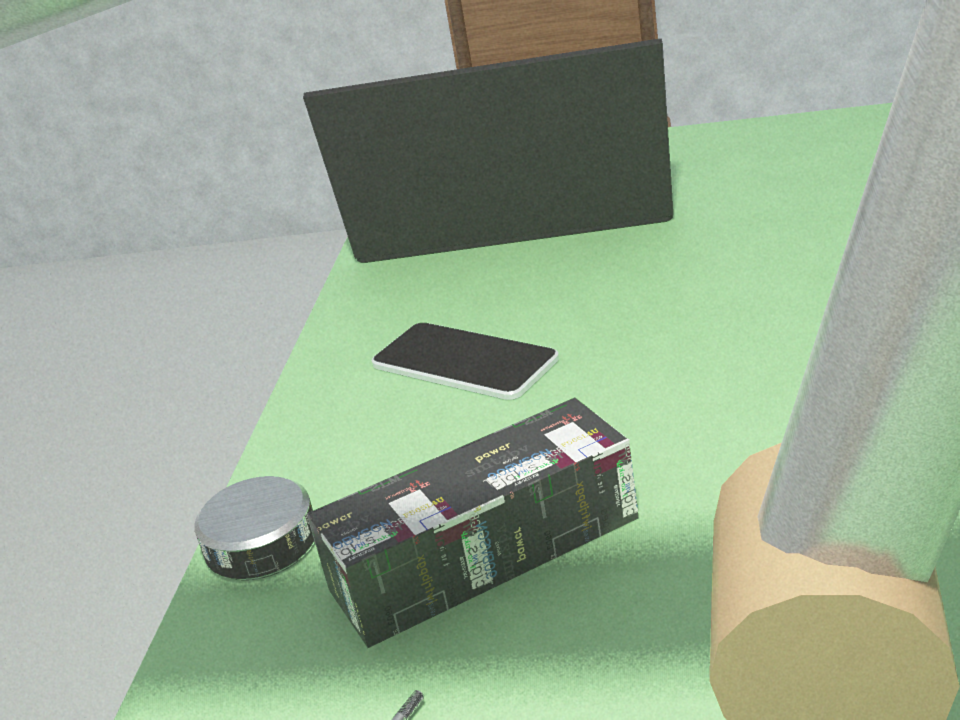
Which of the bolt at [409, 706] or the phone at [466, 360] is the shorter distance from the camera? I'd say the bolt.
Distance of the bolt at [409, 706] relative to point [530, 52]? Best guess: 1.998 meters.
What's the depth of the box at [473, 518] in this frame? Its depth is about 0.794 meters.
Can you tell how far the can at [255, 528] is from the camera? Roughly 0.869 meters from the viewpoint.
